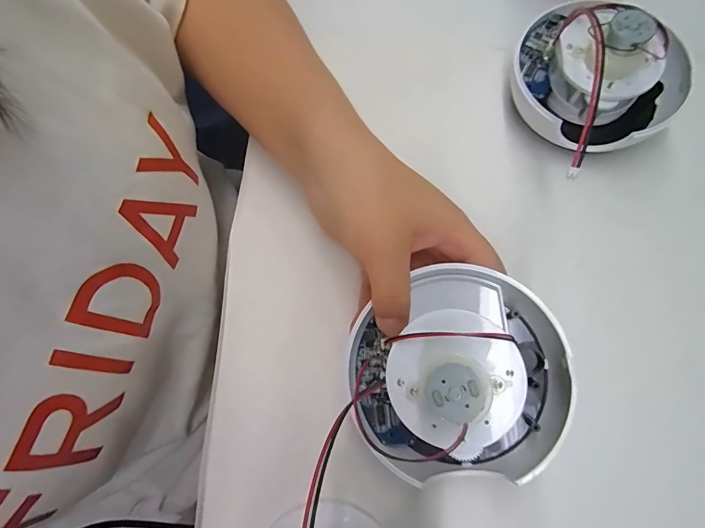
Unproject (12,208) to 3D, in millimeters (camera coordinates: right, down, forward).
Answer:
(-135, -22, 162)

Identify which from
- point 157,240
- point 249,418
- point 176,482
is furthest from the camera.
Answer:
point 176,482

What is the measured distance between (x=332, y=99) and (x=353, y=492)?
221 mm

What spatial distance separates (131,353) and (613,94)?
314mm

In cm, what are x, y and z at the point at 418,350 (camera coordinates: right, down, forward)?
(3.2, 4.2, 19.7)

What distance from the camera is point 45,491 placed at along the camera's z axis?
0.186m

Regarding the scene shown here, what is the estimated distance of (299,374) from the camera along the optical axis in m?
0.256

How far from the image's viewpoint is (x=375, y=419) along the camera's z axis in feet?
0.707

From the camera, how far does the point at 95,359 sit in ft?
0.644

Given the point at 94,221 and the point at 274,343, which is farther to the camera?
the point at 274,343

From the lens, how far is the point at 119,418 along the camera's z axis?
0.217m

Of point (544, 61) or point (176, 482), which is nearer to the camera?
point (544, 61)

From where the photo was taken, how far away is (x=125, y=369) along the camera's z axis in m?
0.212

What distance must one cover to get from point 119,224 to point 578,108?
0.283 meters

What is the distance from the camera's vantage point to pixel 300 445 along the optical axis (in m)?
0.242

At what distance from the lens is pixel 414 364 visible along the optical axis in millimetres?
197

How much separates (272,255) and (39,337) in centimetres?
13.0

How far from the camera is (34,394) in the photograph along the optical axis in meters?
0.174

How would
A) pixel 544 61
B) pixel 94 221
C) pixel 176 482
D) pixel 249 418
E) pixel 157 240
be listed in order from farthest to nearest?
pixel 176 482 > pixel 544 61 > pixel 249 418 > pixel 157 240 > pixel 94 221

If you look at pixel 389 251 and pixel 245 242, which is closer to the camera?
pixel 389 251

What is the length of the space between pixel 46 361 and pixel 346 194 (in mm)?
153

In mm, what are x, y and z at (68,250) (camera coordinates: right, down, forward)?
(-127, -6, 182)

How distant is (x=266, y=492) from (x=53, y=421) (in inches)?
4.47
